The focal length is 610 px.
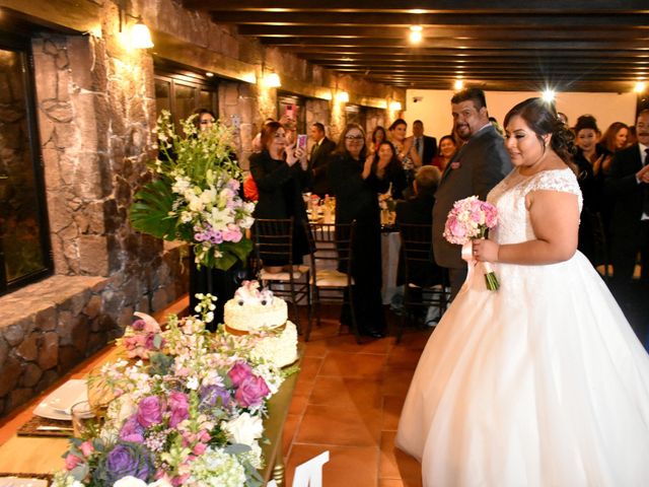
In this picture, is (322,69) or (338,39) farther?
(322,69)

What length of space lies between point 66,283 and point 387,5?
364cm

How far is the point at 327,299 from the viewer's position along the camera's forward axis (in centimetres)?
543

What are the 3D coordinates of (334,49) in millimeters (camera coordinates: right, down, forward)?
(131, -2639, 8297)

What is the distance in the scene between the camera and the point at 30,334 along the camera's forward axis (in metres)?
3.59

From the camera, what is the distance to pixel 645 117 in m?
4.51

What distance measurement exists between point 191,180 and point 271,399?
3.52 ft

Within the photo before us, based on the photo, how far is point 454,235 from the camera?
102 inches

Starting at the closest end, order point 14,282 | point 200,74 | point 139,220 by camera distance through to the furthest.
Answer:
point 139,220 < point 14,282 < point 200,74

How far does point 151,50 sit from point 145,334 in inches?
139

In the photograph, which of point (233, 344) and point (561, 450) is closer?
point (233, 344)

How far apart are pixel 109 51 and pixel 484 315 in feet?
10.4

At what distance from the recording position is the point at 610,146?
6.17m

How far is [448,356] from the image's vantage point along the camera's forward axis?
279 cm

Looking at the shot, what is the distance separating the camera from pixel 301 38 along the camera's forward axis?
7.43 metres

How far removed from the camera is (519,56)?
898 cm

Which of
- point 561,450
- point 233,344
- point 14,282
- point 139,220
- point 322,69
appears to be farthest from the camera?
point 322,69

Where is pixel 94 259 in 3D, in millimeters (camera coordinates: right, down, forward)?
(-1624, 111, 4316)

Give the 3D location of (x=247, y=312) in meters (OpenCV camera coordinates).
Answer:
(-0.29, 0.26, 2.29)

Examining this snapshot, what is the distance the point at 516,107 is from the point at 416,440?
1642 millimetres

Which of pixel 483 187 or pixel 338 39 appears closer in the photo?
pixel 483 187

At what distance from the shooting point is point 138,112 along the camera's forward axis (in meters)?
4.79

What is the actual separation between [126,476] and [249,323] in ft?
3.68
